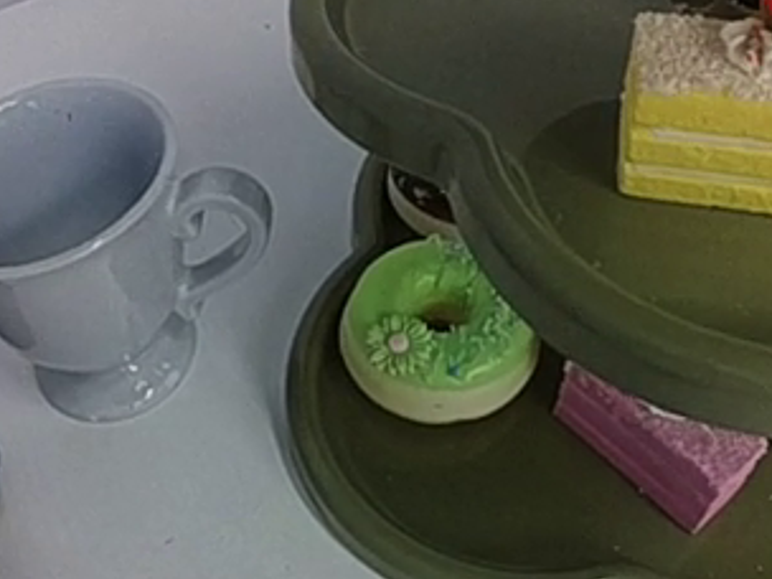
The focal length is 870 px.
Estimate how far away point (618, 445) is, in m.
0.282
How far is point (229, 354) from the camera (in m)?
0.313
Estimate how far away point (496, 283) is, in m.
0.173
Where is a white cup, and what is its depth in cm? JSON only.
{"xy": [57, 204], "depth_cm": 27.5}
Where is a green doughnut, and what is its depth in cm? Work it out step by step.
Pixel: (435, 349)
Edge pixels: (371, 266), (488, 413)
Size in the image = sqrt((488 - 371)^2 + (413 - 266)^2) = 188 px
Real size ≈ 6.5 cm
Depth = focal length * real size / size in the image = 870 * 6.5 / 188 = 30.1 cm
